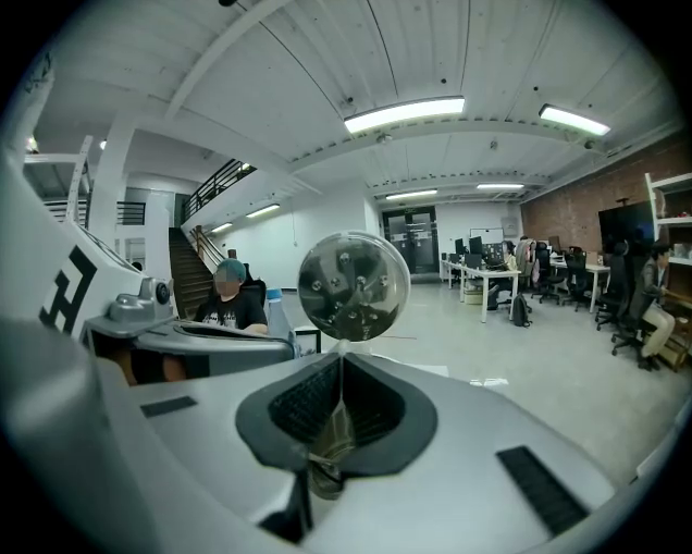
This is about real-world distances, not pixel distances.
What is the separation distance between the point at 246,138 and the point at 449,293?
16.469 feet

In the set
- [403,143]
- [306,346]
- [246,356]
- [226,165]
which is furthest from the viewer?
[226,165]

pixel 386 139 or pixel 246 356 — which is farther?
pixel 386 139

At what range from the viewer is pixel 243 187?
9.945 feet

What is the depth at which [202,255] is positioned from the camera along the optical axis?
13.466 ft

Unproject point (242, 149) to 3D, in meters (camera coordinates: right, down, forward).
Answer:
(-1.408, -1.721, 1.658)

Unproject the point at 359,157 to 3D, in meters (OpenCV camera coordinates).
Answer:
(0.244, -2.134, 2.534)

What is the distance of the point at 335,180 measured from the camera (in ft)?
11.149

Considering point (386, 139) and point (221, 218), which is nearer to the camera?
point (386, 139)

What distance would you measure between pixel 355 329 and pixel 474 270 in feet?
9.533

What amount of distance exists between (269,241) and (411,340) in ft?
14.068

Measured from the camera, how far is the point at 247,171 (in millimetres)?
3277

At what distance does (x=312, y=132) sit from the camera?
70.21 inches

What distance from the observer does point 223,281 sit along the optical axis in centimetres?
97.2

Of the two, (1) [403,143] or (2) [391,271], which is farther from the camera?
(1) [403,143]

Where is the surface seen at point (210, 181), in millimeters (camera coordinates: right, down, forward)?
(-4171, -2936, 3748)

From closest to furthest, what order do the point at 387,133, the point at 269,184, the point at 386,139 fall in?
1. the point at 386,139
2. the point at 387,133
3. the point at 269,184

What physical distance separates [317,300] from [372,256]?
7.0 cm

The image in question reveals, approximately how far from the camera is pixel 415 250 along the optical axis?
4934 mm

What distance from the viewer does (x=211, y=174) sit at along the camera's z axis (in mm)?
3666

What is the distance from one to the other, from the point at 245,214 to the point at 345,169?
11.218ft

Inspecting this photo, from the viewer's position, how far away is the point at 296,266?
4183 mm

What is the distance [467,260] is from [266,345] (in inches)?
131.88
